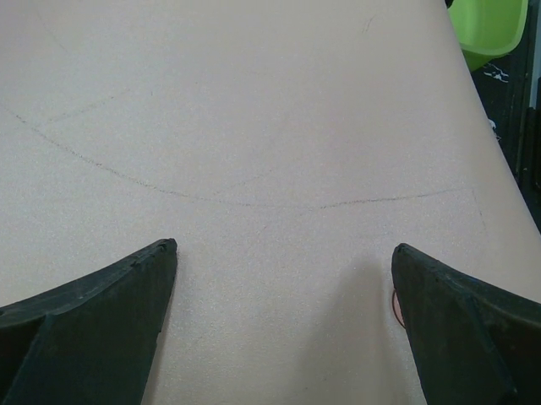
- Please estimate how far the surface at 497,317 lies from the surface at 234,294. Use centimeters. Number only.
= 9.7
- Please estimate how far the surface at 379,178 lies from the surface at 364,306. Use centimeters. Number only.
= 5.9
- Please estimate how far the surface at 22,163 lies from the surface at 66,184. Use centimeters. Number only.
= 2.1
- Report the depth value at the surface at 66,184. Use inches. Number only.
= 6.2
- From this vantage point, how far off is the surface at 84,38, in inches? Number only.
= 7.1
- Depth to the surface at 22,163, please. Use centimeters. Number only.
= 15.8
